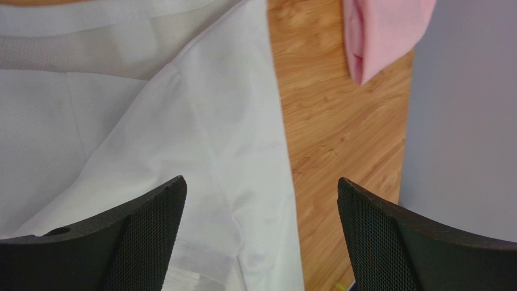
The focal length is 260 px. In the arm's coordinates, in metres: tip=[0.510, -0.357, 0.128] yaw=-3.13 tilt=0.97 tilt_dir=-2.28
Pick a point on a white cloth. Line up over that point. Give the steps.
White cloth: at (198, 129)
Going straight down, the gripper lands at: (184, 154)
Gap right in the image ≈ 0.012 m
Gap up in the image ≈ 0.019 m
Image right, in the arm's axes = (cos(yaw), sin(yaw)) = (cos(-3.13), sin(-3.13)) = (-1.000, -0.012)
Image up, in the arm's axes = (-sin(yaw), cos(yaw)) = (0.012, -1.000)
Move = gap right × image right + gap up × image up = 0.012 × (-1.000, -0.012) + 0.019 × (0.012, -1.000) = (-0.012, -0.019) m
Goal = tip + move = (0.510, -0.357) + (-0.012, -0.019) = (0.498, -0.376) m
Distance to move = √((-0.012)² + (-0.019)²) = 0.022 m
Lined up to begin with (within 0.02 m)? 0.022 ≥ 0.02, so no
